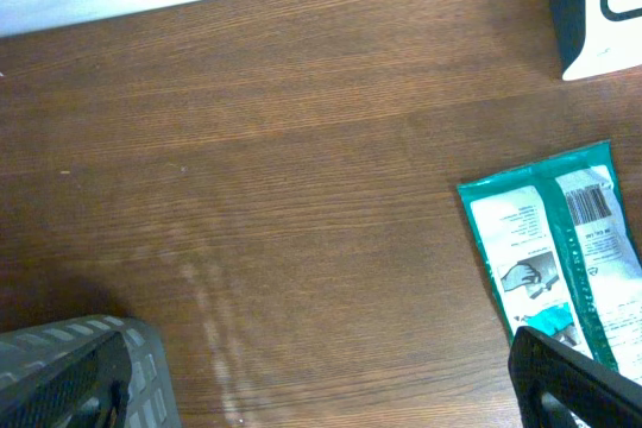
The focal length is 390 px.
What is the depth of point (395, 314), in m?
0.369
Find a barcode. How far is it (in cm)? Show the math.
Location: (586, 202)
Edge pixels: (569, 210), (604, 198)
Size in the image = sqrt((604 - 569)^2 + (210 - 198)^2) = 37 px
Actual size: about 3.5 cm
Distance = focal length * actual size / size in the image = 390 * 3.5 / 37 = 36.9 cm
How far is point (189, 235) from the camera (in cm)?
38.7
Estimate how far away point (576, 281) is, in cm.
34.6
